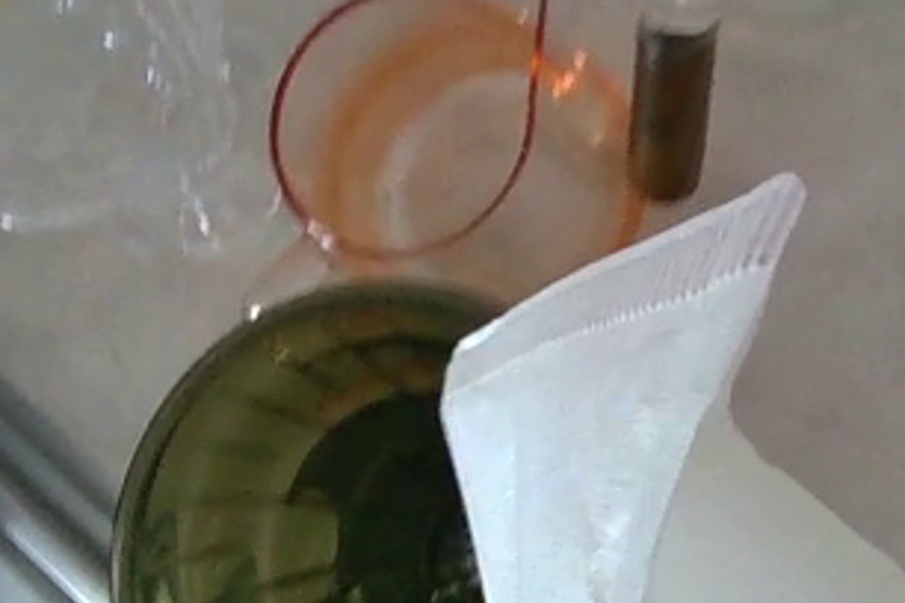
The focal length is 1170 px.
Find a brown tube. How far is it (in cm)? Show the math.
Pixel: (675, 69)
Endpoints: (630, 108), (707, 115)
Size in the image = √((707 - 630)² + (115 - 108)²) = 77 px
Actual size ≈ 2.1 cm
Depth = focal length × actual size / size in the image = 1170 × 2.1 / 77 = 31.9 cm
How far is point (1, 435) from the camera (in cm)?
42.7
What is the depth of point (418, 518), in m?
0.261
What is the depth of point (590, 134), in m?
0.381
